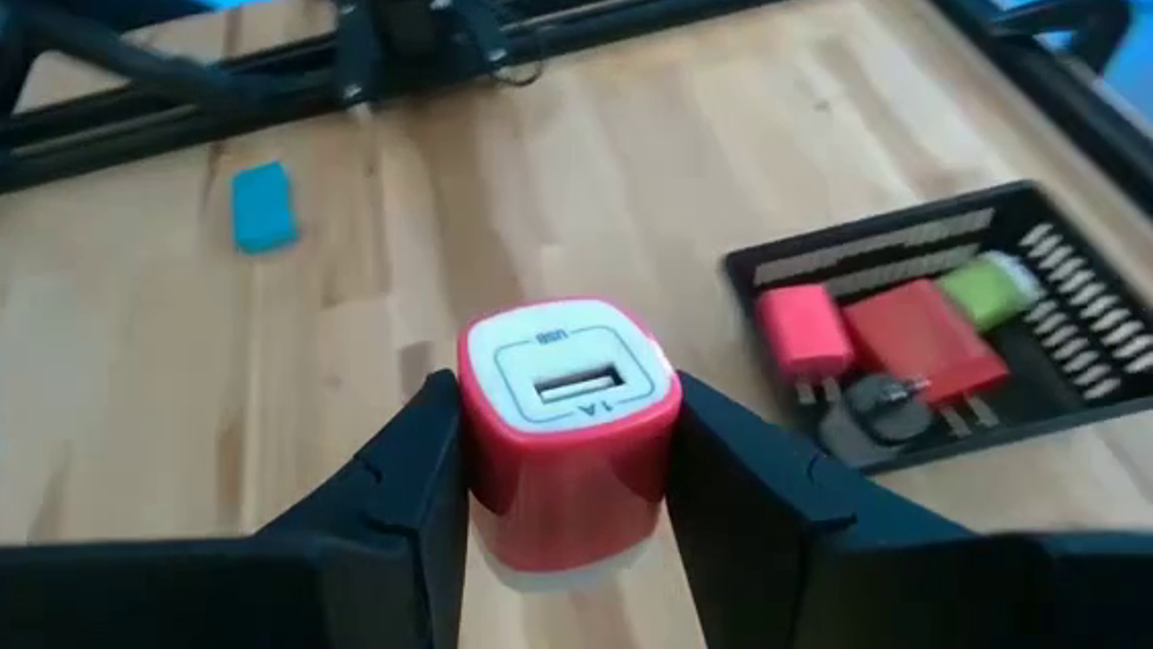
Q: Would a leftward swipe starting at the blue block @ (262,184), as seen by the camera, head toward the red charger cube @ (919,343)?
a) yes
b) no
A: b) no
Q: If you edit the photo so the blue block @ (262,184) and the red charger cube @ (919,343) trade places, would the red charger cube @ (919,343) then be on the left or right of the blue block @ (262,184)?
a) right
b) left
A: b) left
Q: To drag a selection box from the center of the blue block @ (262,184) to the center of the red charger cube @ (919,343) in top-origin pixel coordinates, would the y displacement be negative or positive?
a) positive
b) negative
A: a) positive
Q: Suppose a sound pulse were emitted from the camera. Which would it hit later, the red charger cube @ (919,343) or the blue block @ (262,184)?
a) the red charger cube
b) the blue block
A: b) the blue block
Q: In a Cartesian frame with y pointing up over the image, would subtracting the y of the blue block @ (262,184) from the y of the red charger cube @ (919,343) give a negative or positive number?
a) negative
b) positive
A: a) negative
